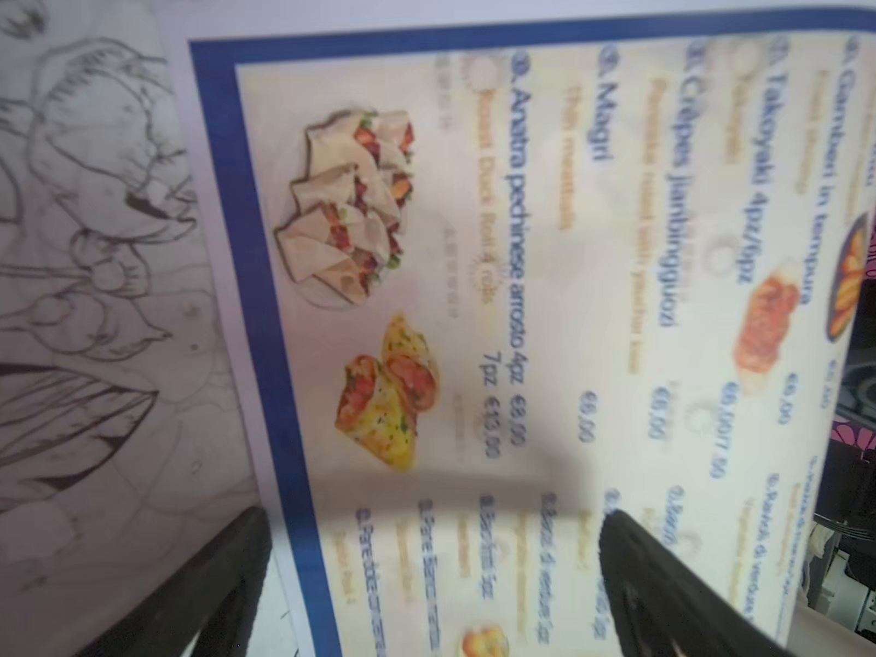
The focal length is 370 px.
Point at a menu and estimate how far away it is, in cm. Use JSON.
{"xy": [442, 283], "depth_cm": 8.7}
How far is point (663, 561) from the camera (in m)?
0.08
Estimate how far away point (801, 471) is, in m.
0.12
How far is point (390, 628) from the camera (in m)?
0.11
